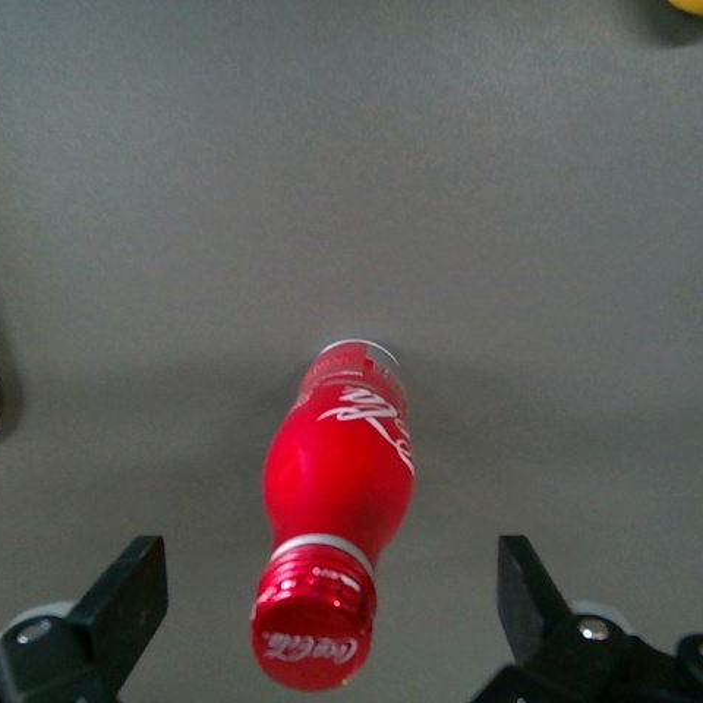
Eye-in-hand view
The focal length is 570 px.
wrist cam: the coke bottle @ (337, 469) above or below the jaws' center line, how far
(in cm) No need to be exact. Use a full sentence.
Viewed through the wrist-mounted camera, the coke bottle @ (337, 469) is displaced vertically from the gripper's boresight by 2 centimetres up.

